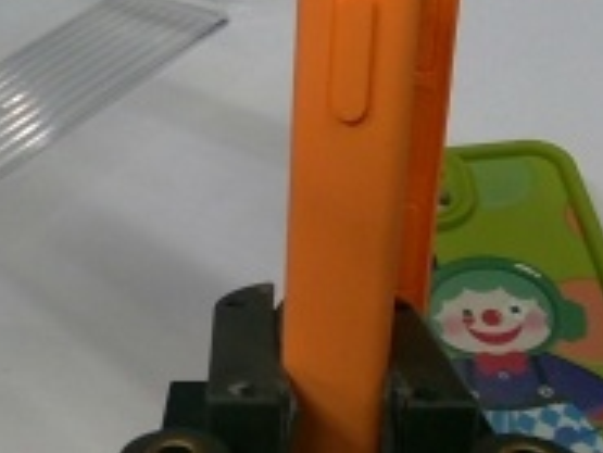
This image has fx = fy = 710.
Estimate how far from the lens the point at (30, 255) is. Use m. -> 0.263 m.
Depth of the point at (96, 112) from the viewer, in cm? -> 33.6 cm.
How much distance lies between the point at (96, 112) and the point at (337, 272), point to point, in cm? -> 28.6 cm.
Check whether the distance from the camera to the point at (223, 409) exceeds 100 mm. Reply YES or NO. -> NO.
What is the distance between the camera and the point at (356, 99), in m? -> 0.070 m.
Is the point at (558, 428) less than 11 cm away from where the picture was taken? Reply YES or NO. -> NO.
